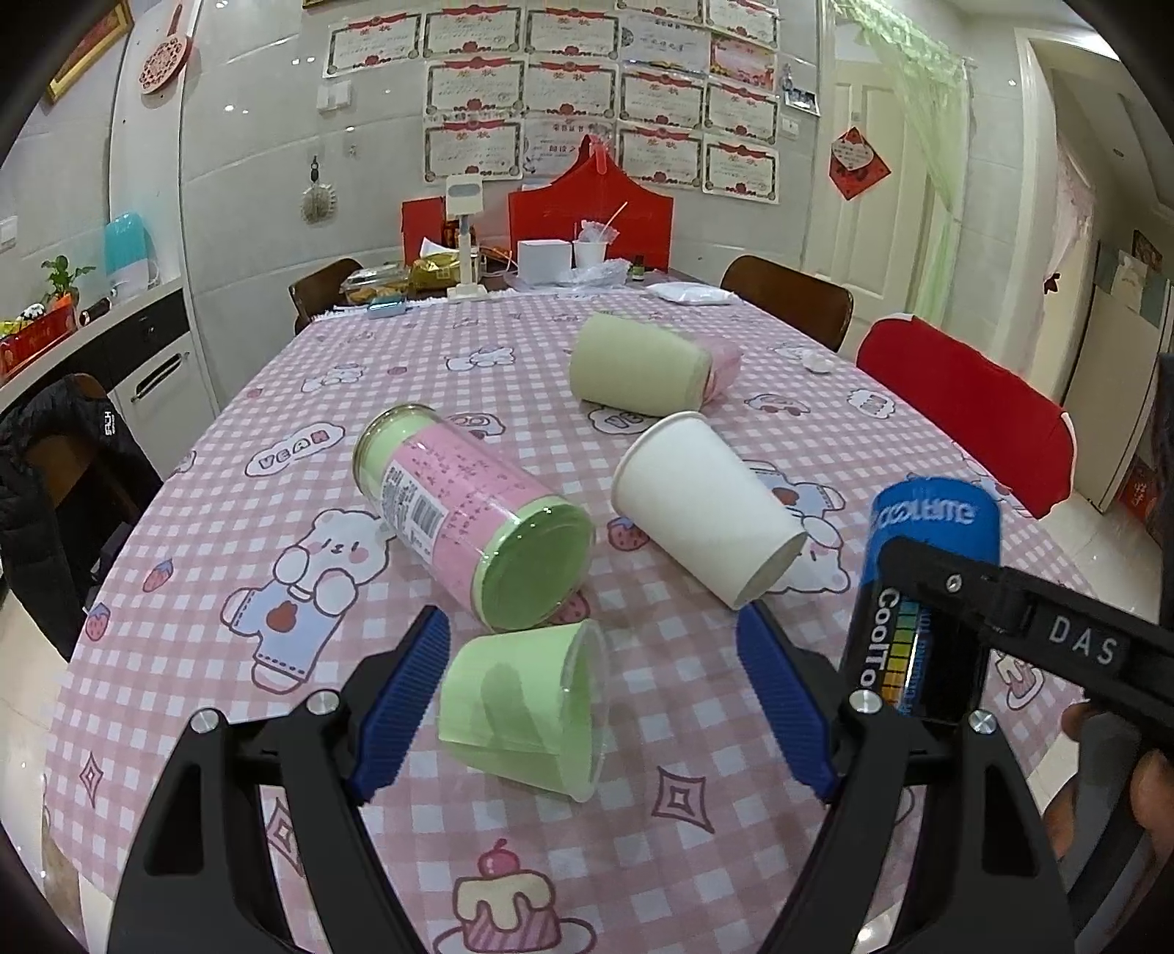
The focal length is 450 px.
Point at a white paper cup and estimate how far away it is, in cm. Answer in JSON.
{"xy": [679, 481], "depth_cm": 21.3}
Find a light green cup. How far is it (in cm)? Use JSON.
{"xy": [523, 700], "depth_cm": 11.8}
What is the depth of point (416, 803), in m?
0.131
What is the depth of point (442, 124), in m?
0.872
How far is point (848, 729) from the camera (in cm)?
6.6
